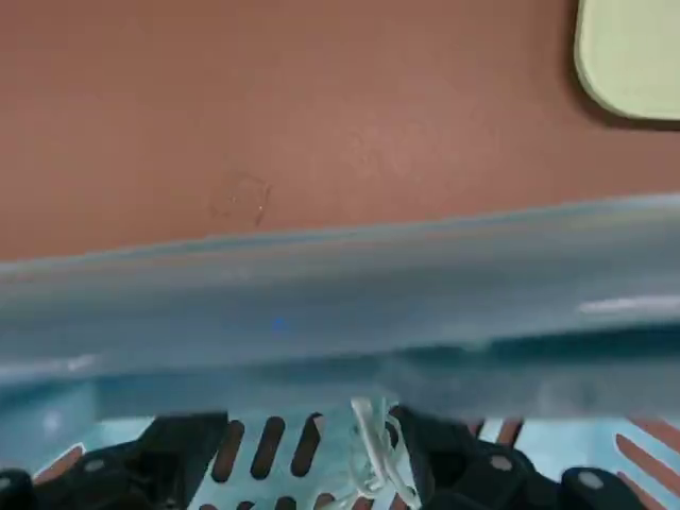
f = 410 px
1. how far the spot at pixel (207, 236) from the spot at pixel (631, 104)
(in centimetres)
22.0 cm.
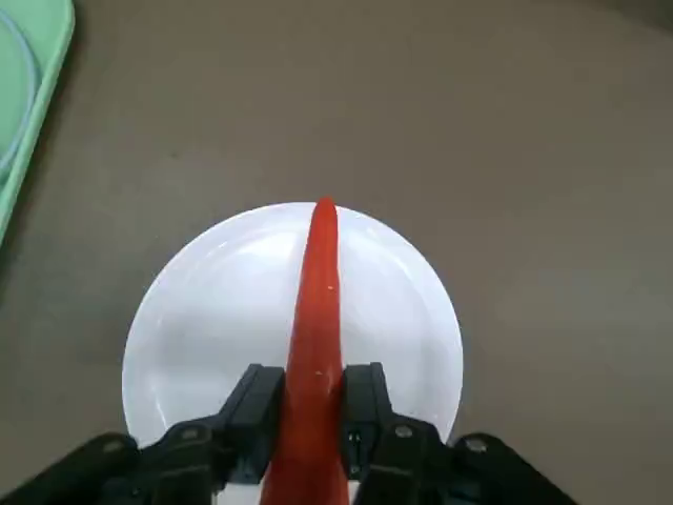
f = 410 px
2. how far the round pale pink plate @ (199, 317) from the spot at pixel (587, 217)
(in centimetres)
26.0 cm.
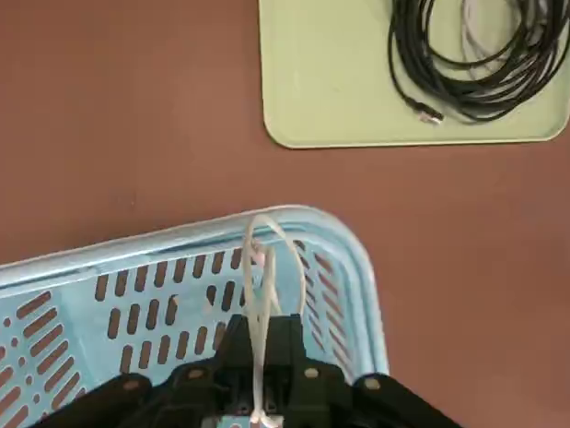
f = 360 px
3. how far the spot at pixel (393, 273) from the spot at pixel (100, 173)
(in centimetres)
35.6 cm.
